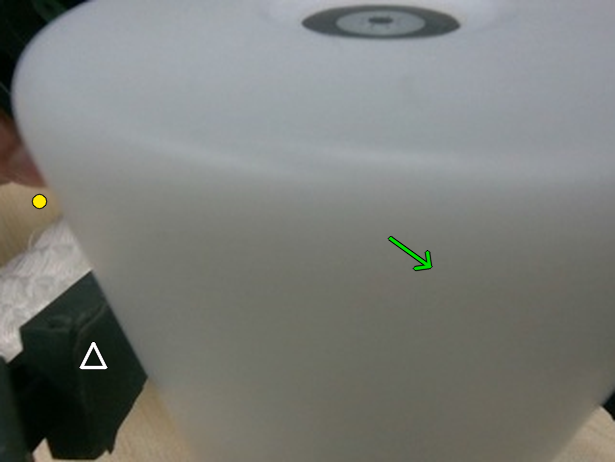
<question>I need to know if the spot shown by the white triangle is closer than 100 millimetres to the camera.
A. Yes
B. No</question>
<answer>A.</answer>
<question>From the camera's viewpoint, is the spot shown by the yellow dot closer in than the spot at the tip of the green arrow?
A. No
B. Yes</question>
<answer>A.</answer>
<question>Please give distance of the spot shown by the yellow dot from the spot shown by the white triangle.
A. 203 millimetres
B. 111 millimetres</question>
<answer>A.</answer>
